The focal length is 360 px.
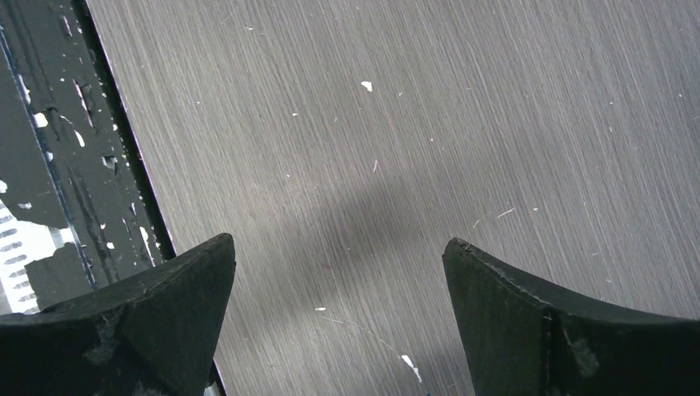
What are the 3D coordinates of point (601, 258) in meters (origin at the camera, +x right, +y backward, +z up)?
(0.212, -0.294, -0.047)

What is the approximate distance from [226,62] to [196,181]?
0.10m

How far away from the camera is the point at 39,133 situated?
280 millimetres

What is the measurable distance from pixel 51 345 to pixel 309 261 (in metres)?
0.23

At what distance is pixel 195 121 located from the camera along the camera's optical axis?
0.28 meters

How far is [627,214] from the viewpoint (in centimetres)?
29.3

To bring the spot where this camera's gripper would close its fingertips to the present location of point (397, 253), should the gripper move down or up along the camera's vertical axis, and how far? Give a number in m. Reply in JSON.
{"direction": "down", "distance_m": 0.024}

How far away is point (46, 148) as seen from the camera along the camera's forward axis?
281 mm

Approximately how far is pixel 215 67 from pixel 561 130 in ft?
0.94

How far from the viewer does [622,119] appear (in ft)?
0.96

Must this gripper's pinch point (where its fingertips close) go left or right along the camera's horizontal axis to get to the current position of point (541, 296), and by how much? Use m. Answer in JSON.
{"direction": "right", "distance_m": 0.050}

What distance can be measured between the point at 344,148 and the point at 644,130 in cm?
24.9

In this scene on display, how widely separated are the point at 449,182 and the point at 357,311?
5.07 inches

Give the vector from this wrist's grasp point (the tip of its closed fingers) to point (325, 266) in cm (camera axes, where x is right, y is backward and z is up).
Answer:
(-1.3, -13.9, -3.4)

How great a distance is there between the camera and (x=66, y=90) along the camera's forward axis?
28.1cm

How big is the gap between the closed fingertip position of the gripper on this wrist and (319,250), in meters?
0.14

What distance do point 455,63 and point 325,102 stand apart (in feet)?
0.36

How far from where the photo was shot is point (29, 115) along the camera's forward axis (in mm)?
279

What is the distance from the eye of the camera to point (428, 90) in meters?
0.29

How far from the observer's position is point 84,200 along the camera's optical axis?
284mm

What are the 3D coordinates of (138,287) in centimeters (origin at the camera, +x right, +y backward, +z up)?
(-5.2, -8.9, -2.1)

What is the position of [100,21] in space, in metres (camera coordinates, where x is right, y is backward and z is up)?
(-0.196, -0.282, 0.144)
